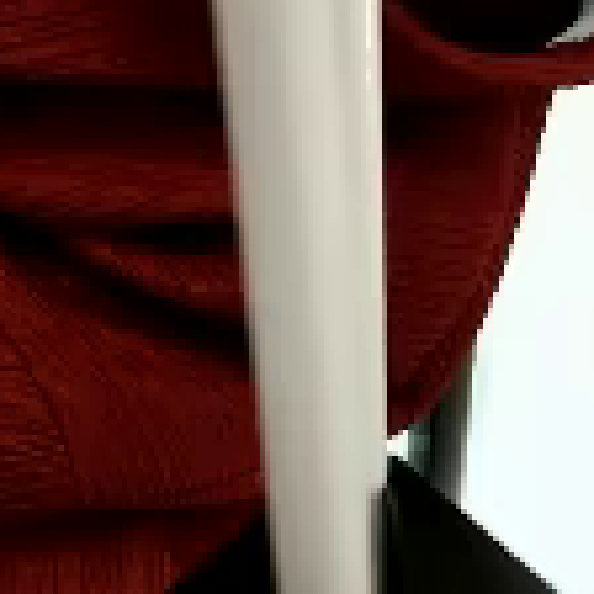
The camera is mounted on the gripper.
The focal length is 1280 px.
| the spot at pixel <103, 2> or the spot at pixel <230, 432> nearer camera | the spot at pixel <103, 2> |
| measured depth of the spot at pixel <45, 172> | 201 mm |
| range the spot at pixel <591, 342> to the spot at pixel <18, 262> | 158 mm |
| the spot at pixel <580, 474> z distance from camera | 306 mm |
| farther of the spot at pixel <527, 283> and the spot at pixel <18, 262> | the spot at pixel <527, 283> |
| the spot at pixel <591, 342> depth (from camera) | 315 mm |
